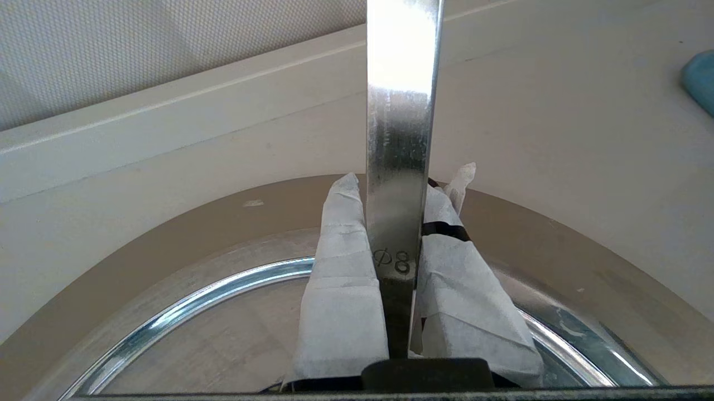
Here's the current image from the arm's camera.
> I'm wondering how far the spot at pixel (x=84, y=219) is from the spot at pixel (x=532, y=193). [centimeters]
Close to 21.7 cm.
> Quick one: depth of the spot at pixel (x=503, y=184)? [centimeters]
16.4 cm, roughly.
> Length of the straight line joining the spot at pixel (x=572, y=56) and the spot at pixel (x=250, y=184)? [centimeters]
Somewhere around 18.9 cm.
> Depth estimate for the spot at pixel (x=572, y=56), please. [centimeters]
The camera is 19.9 cm from the spot at pixel (x=572, y=56).
